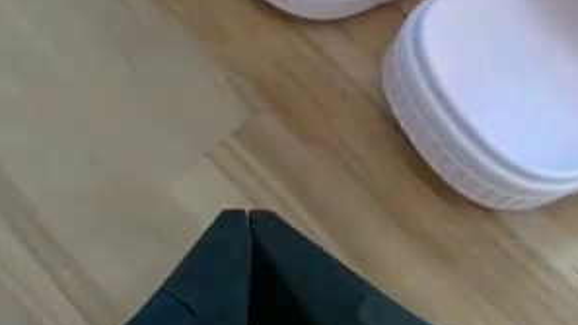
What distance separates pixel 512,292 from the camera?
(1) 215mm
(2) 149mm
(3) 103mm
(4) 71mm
(1) 215mm
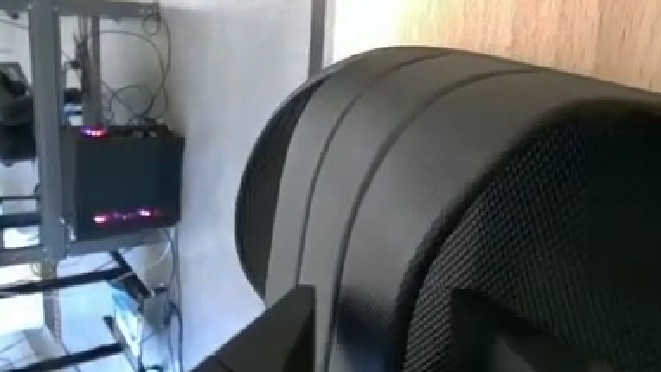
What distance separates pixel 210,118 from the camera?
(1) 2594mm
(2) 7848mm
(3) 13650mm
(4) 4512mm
(1) 2594mm
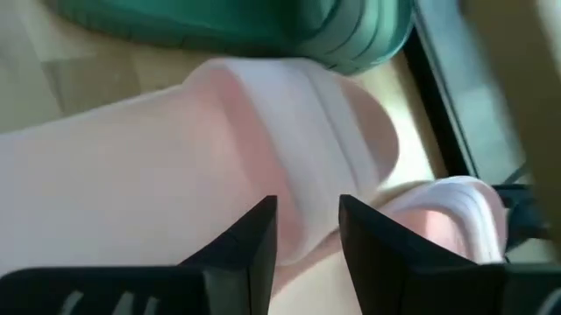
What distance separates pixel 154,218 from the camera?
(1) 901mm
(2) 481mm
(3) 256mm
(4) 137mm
(4) 137mm
